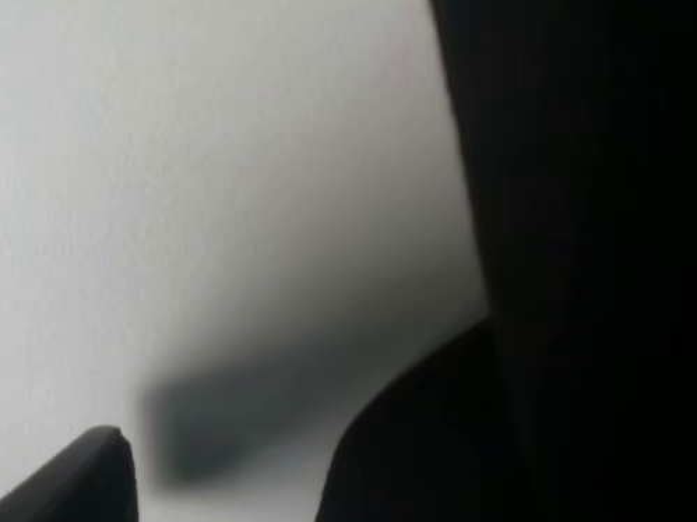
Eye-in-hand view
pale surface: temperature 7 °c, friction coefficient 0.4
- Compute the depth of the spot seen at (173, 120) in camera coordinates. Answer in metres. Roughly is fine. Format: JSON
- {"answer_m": 0.12}
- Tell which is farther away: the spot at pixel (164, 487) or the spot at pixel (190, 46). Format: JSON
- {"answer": "spot at pixel (164, 487)"}
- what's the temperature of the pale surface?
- the pale surface is at 7 °c.
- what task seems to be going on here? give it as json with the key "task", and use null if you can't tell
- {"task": null}
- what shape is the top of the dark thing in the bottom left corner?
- a rounded tip
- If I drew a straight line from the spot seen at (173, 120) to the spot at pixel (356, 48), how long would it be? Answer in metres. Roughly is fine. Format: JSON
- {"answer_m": 0.03}
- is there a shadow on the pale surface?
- yes, there is
